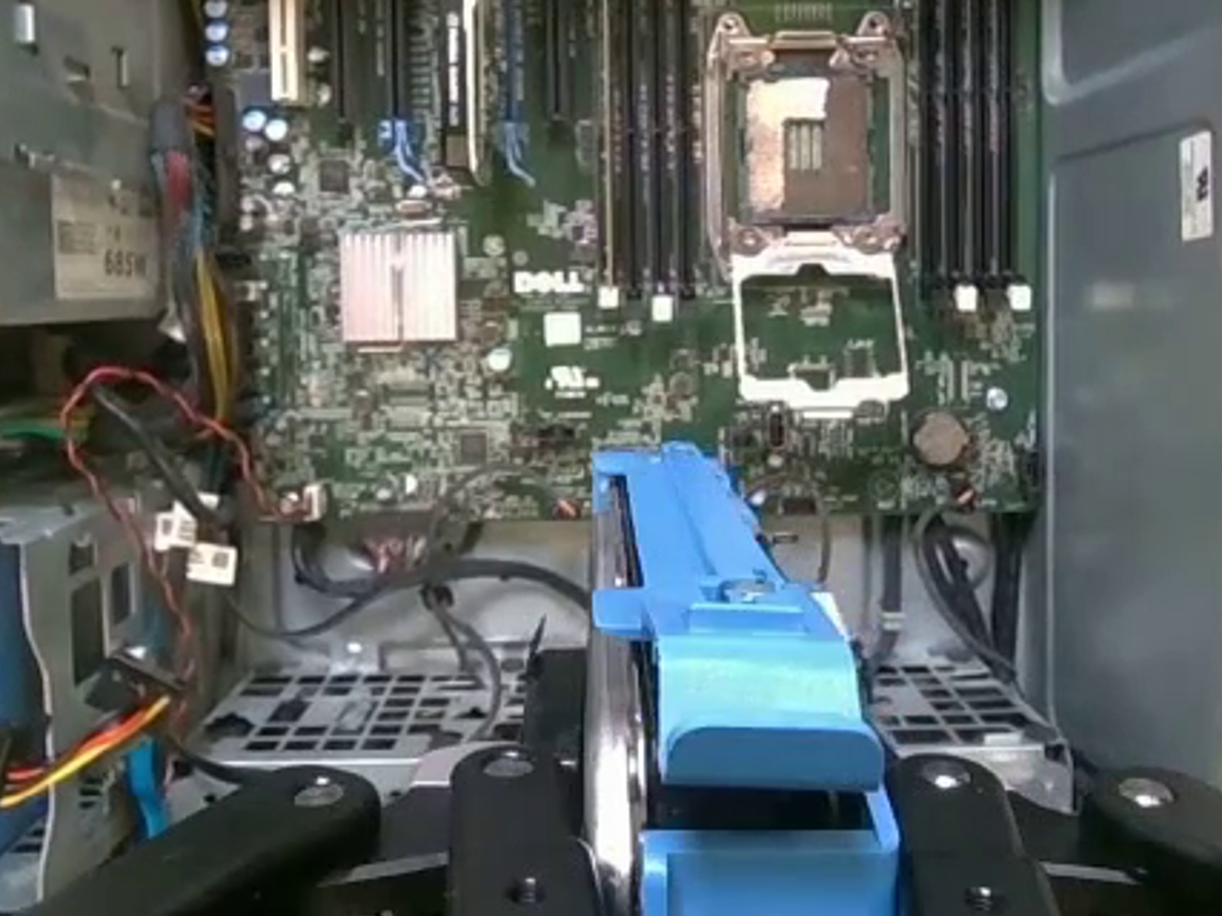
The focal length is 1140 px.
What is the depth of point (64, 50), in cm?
34.1
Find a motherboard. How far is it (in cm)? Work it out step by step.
Position in the image: (628, 78)
Edges: (232, 134), (1033, 118)
Size in pixels = sqrt((1033 - 232)**2 + (134 - 118)**2) = 801 px
True size ~ 31.2 cm
Depth = focal length * true size / size in pixels = 1140 * 31.2 / 801 = 44.4 cm
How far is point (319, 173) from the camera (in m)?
0.44
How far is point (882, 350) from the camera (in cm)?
44.4
